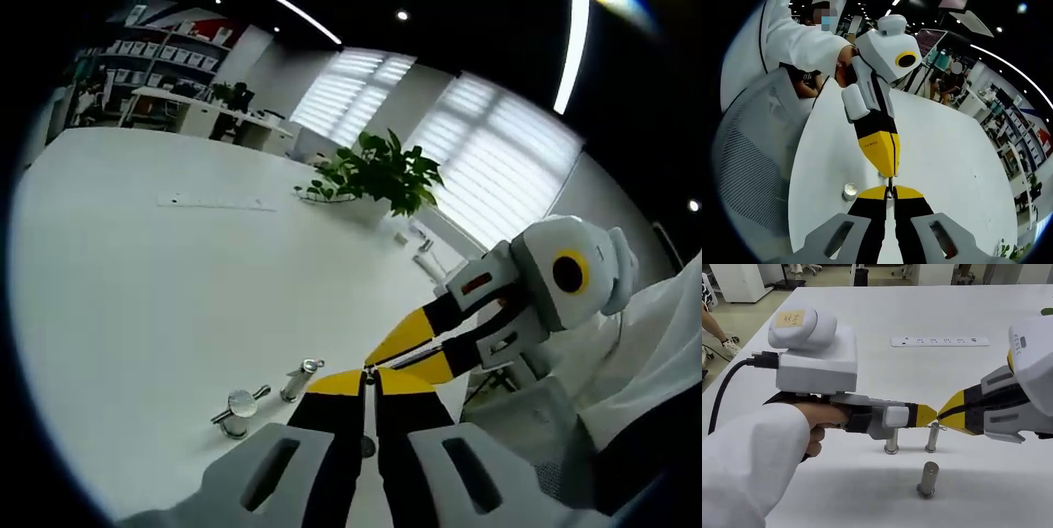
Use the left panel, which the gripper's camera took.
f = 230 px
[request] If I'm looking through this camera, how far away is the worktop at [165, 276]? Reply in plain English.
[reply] The camera sees the worktop at [165, 276] at a depth of 20.5 cm.
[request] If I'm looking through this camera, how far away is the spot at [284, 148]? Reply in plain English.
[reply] The camera sees the spot at [284, 148] at a depth of 274.3 cm.
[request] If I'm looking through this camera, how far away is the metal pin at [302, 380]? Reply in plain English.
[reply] The camera sees the metal pin at [302, 380] at a depth of 17.7 cm.
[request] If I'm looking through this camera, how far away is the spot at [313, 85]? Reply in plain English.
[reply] The camera sees the spot at [313, 85] at a depth of 311.7 cm.
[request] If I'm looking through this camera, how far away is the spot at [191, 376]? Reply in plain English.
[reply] The camera sees the spot at [191, 376] at a depth of 15.0 cm.
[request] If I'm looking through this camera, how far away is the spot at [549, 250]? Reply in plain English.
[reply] The camera sees the spot at [549, 250] at a depth of 10.7 cm.
